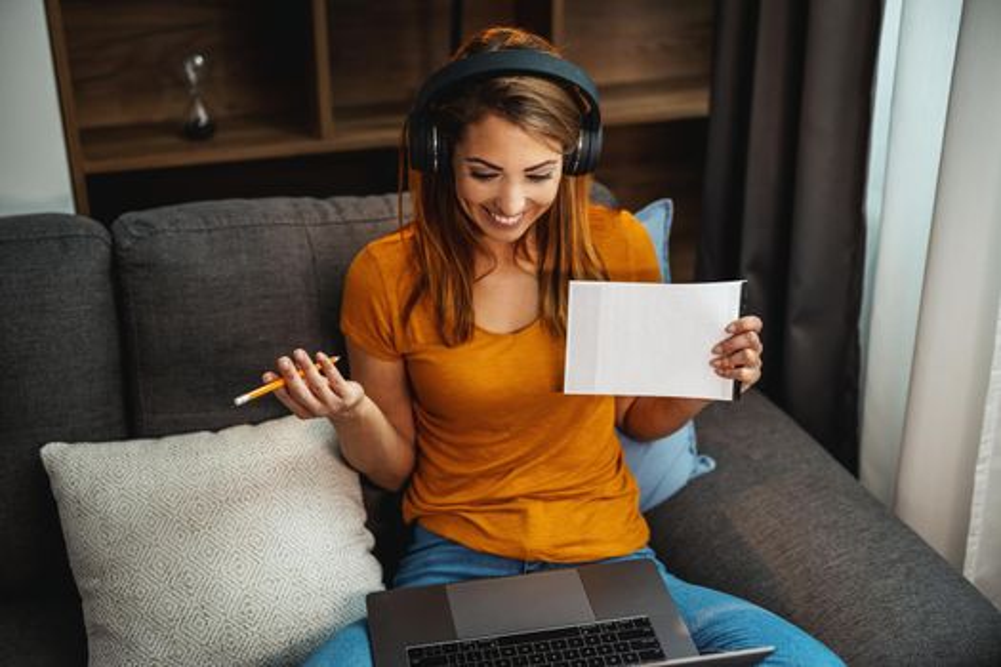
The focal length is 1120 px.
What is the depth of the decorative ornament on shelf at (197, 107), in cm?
203.5
